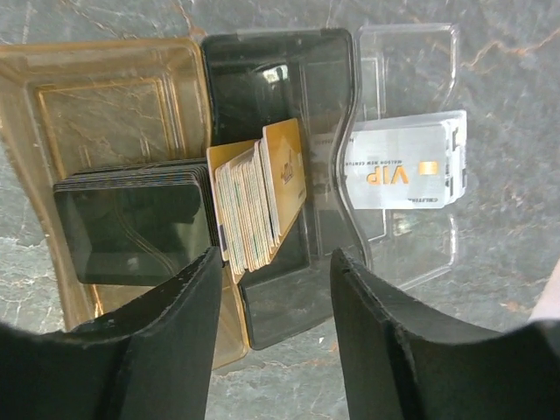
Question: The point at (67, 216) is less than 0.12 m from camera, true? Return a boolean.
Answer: False

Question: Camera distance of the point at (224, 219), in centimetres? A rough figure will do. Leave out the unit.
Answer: 18

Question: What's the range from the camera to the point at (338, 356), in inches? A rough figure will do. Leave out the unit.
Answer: 13

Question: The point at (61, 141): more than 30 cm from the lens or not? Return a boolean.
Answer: False

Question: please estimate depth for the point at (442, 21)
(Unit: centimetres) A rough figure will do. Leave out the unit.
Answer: 30

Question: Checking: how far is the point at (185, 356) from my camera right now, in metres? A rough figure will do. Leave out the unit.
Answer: 0.09

